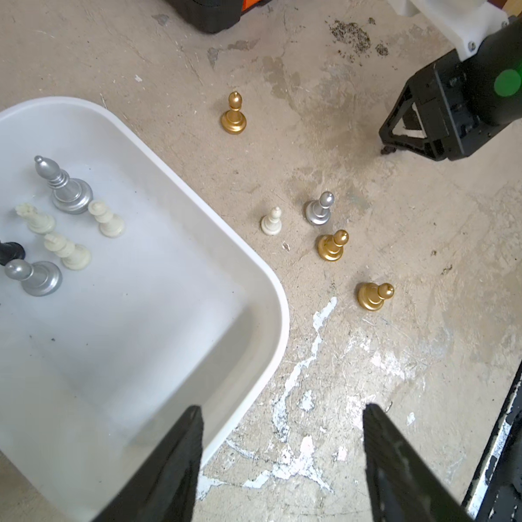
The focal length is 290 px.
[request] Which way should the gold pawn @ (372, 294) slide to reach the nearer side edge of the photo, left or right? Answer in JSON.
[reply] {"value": "right"}
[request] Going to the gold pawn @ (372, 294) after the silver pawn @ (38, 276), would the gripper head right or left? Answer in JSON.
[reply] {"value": "right"}
